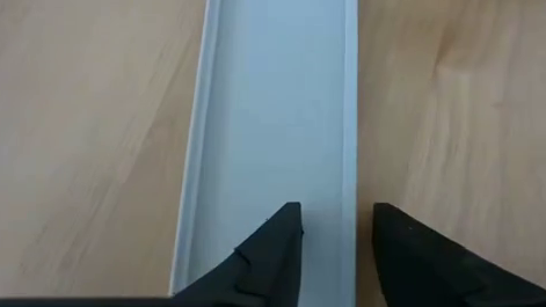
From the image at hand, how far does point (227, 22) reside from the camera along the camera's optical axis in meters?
0.130

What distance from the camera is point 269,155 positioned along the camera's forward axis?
0.368ft

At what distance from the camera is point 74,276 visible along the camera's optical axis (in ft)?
0.386

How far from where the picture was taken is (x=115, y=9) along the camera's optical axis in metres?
0.141

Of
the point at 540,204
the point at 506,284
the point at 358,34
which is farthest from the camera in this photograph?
the point at 358,34

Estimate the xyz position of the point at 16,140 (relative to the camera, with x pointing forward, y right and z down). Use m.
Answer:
(0.135, -0.087, -0.004)

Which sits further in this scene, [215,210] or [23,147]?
[23,147]

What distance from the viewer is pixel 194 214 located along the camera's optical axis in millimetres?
113

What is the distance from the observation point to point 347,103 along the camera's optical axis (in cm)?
11.2

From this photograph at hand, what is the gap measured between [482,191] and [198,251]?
3.22 inches

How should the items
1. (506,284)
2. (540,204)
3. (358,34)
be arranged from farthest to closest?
(358,34), (540,204), (506,284)

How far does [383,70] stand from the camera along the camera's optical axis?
0.371 ft

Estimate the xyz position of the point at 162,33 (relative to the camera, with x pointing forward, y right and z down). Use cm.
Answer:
(13.3, -3.8, -4.2)

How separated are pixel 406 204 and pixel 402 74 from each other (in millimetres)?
40

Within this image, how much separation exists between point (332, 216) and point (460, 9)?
0.077 metres

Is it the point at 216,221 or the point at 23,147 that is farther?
the point at 23,147

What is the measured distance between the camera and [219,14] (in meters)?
0.132

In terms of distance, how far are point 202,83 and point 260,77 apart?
0.020 metres

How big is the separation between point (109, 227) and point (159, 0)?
0.080 metres

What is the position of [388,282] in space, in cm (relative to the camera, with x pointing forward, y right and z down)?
(8.8, 2.8, 3.1)

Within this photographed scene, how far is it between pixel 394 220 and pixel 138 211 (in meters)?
0.075

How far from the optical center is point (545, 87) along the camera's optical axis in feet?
0.333
